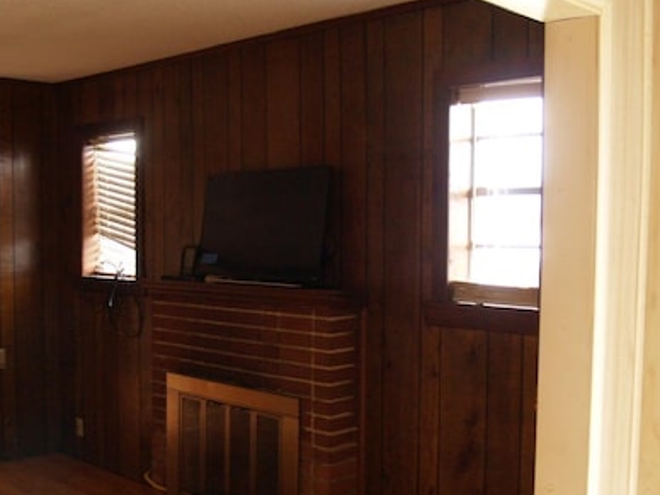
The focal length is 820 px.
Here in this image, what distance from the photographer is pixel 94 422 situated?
542cm

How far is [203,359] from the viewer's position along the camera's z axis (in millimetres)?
4247

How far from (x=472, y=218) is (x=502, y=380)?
68 cm

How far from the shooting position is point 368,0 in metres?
3.56

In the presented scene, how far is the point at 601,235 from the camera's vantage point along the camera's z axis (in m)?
2.14

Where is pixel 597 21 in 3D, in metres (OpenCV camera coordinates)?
(0.67, -0.56, 2.10)

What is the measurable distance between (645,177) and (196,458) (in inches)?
111

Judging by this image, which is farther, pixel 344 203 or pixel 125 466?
pixel 125 466

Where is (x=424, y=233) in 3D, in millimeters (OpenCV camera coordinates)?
(401, -56, 3533)

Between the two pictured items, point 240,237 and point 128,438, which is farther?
point 128,438

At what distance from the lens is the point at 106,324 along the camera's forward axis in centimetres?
531

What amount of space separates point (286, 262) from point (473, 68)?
125cm

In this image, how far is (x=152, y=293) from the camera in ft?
14.8

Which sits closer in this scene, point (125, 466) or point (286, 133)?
point (286, 133)

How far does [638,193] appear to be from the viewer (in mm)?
2274

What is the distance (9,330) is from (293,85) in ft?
9.18

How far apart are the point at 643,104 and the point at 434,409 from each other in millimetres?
1681

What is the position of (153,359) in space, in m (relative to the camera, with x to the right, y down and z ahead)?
(-0.99, 0.63, 4.55)

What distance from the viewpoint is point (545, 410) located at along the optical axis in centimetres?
218

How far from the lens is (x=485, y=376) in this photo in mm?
3328

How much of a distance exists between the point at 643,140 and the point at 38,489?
405 cm
